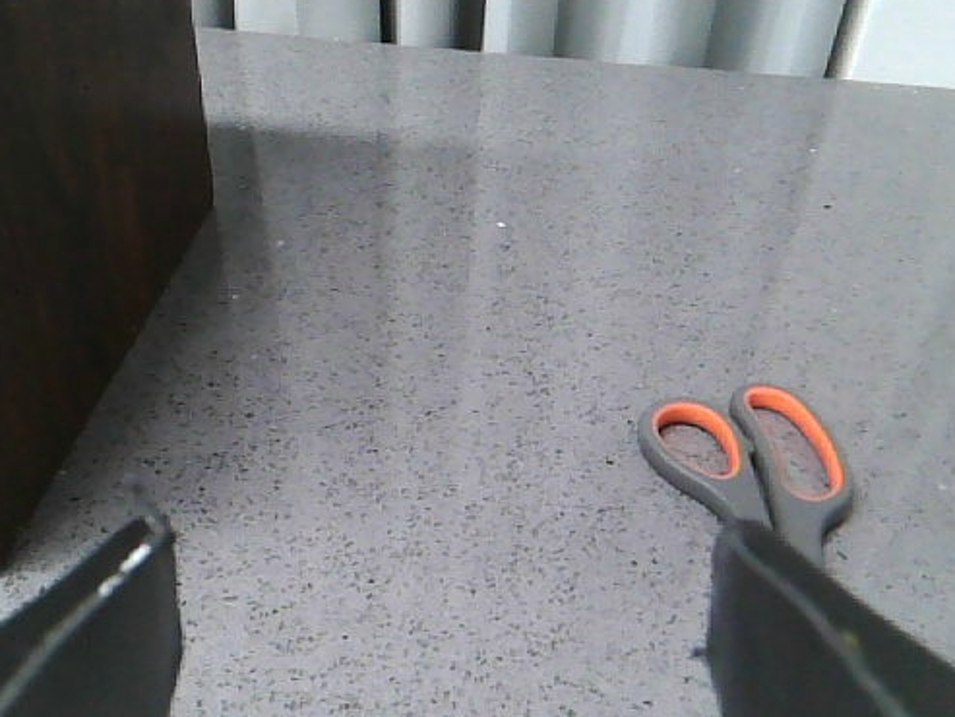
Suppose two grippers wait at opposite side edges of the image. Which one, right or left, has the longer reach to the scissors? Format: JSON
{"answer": "left"}
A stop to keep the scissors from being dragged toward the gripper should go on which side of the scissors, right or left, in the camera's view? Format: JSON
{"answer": "left"}
